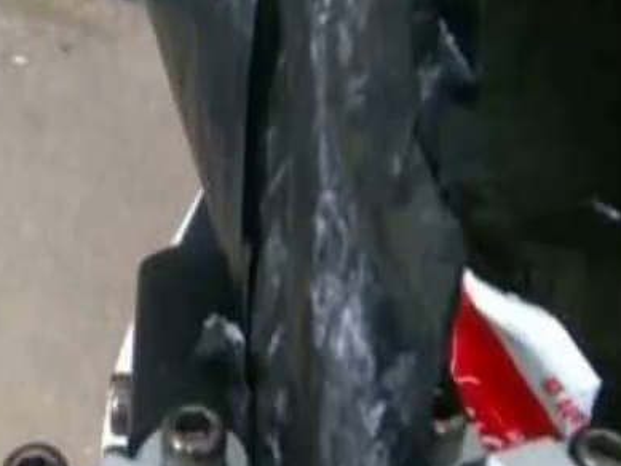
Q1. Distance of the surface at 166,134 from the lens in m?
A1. Somewhere near 0.474 metres.

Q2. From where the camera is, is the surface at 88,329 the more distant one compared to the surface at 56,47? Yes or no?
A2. no

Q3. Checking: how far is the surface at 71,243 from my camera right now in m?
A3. Maybe 0.436 metres.

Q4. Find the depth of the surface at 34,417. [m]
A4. I'd estimate 0.391 metres.

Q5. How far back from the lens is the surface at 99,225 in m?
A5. Depth: 0.443 metres.

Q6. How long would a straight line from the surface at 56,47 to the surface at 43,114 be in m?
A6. Roughly 0.042 metres in a straight line.

